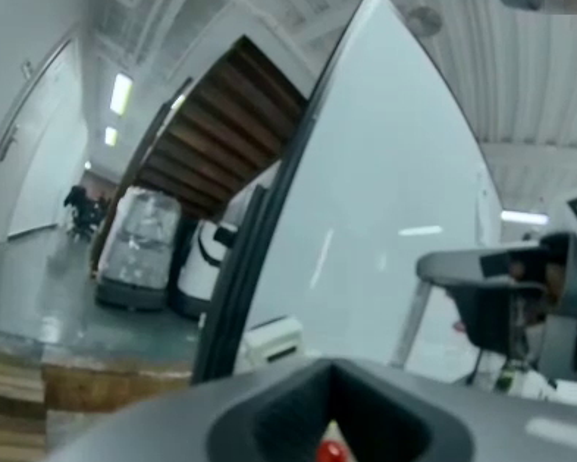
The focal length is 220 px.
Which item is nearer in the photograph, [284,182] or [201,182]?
[284,182]

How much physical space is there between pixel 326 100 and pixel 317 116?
3.5cm

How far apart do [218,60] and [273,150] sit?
119.9cm

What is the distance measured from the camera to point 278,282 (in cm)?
24.4

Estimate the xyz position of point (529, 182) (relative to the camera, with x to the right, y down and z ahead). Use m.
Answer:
(2.939, -0.695, 1.759)

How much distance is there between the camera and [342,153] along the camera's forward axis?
0.29 metres

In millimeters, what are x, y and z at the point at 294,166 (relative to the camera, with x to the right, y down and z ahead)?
(6, -76, 257)

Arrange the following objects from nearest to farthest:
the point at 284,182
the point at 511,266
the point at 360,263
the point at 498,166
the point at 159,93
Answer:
the point at 511,266 → the point at 284,182 → the point at 360,263 → the point at 498,166 → the point at 159,93

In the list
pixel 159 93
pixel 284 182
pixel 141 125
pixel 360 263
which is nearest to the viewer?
pixel 284 182

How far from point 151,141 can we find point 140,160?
0.27m

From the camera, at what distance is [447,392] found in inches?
2.05

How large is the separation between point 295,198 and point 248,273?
100 mm

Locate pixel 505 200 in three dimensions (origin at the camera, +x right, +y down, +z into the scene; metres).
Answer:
(3.129, -0.531, 2.292)

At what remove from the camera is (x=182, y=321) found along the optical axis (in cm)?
196.9

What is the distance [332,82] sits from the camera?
0.940ft

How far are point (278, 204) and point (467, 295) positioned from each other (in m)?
0.20

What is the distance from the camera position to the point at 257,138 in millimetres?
2536

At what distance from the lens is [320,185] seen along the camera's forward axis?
10.82 inches

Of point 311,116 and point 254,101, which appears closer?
point 311,116

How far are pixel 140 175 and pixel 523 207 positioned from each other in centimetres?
530.3

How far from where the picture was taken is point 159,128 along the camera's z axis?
2582 millimetres

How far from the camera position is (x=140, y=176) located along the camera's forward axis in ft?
8.51

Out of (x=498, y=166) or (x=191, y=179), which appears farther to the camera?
(x=191, y=179)
